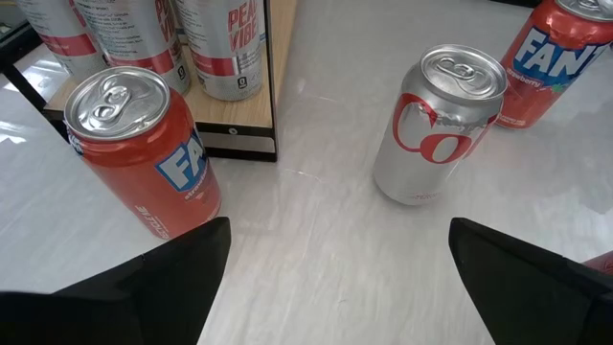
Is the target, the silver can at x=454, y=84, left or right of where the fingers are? right
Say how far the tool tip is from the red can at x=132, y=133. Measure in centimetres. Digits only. 11.3
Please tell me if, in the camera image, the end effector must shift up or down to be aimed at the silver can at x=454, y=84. up
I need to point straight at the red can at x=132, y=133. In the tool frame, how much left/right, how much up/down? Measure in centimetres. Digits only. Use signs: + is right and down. -9.7, -2.3
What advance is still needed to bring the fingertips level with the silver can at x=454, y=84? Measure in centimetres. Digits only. 9.8
